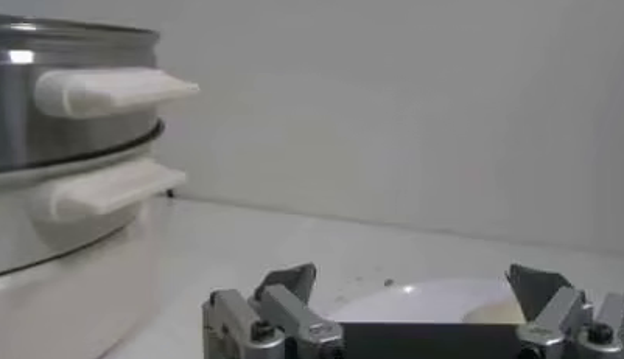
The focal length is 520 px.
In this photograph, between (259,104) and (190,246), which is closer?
(190,246)

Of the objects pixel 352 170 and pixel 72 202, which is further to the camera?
pixel 352 170

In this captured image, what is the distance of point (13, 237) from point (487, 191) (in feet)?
1.575

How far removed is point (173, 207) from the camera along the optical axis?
2.228ft

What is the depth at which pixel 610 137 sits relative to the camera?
549mm

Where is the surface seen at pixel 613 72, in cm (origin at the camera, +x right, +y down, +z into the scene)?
(33.7, -12.0, 52.9)

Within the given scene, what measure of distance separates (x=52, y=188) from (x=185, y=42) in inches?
15.60

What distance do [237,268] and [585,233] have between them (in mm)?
409

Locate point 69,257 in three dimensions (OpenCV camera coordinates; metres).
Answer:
(-0.142, 0.046, 0.332)

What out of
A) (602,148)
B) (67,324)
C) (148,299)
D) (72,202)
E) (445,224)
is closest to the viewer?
(72,202)

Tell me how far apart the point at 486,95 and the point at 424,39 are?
0.097m

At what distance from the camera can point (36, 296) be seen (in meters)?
0.315

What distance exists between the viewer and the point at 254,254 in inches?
21.44

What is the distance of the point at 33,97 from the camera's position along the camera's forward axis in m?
0.285

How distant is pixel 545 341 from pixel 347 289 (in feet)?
1.109

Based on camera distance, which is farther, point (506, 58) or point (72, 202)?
point (506, 58)

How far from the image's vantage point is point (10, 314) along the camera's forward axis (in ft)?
1.002

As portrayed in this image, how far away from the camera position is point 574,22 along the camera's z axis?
1.725 feet

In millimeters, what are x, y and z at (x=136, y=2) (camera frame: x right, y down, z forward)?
(-212, -218, 662)

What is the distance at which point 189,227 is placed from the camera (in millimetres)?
614

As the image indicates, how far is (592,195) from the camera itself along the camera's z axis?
0.574 m

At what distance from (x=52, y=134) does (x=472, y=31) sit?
0.436 metres

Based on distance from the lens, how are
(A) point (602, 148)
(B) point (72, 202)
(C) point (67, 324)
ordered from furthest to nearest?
(A) point (602, 148)
(C) point (67, 324)
(B) point (72, 202)
